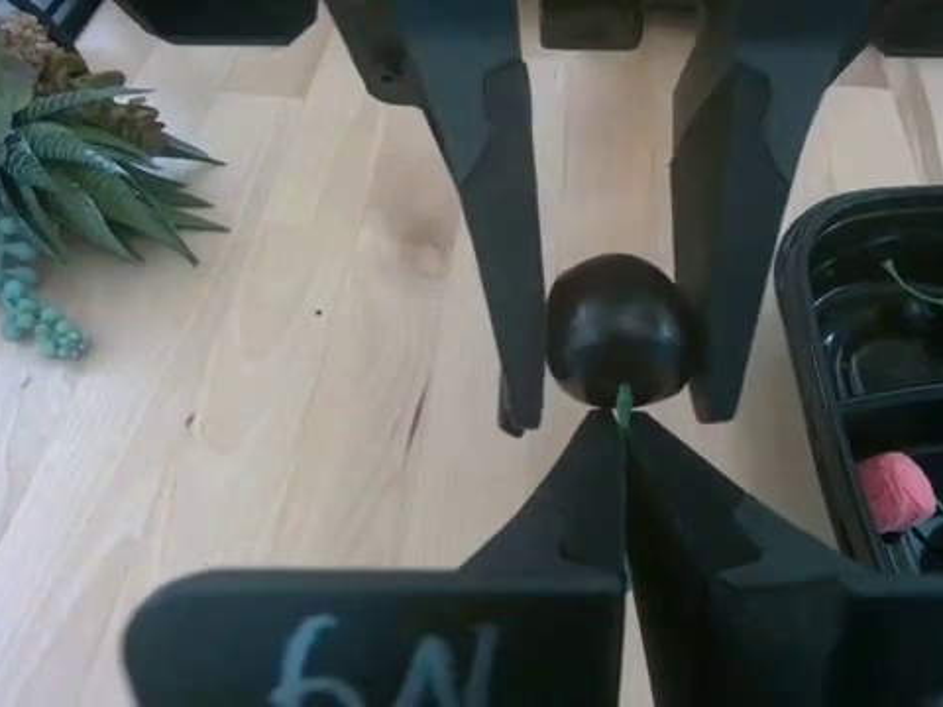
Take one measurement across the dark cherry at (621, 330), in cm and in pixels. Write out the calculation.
Real span ~ 2.3 cm
Edges: (621, 254), (621, 385)
Span in pixels = 385 - 254 = 131 px
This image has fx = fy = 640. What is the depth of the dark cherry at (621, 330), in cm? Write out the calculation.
Depth = focal length * real span / span in pixels = 640 * 2.3 / 131 = 11.2 cm
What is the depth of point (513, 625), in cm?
3.5
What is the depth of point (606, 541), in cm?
6.5
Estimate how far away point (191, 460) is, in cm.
23.9
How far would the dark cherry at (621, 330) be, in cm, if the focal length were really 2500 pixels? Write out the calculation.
Depth = focal length * real span / span in pixels = 2500 * 2.3 / 131 = 43.9 cm
